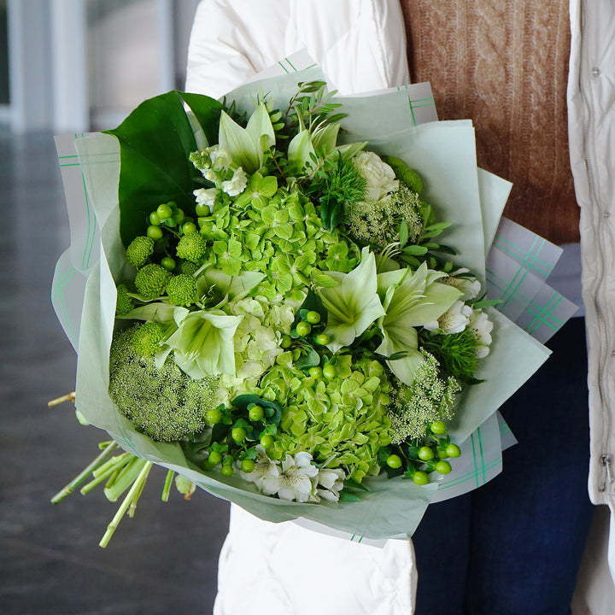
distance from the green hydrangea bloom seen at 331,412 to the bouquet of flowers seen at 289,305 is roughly 10.2 cm
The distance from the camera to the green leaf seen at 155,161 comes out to 86.6 cm.
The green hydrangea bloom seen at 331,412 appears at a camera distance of 85.4 cm.
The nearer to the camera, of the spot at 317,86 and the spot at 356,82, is the spot at 317,86.
